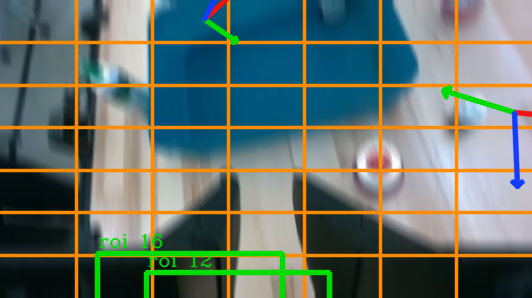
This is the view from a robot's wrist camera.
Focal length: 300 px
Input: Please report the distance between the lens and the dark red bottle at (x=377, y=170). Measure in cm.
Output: The dark red bottle at (x=377, y=170) sits about 19.0 cm away.
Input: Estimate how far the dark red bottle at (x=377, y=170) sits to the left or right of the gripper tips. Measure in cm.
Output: My estimate is 7.8 cm right.
